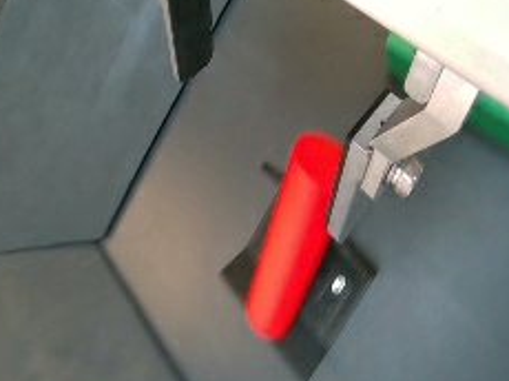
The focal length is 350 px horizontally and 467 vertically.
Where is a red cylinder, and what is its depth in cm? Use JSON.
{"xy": [295, 242], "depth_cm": 26.7}
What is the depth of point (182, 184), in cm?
44.0
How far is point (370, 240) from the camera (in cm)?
34.5
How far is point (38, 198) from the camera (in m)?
0.449
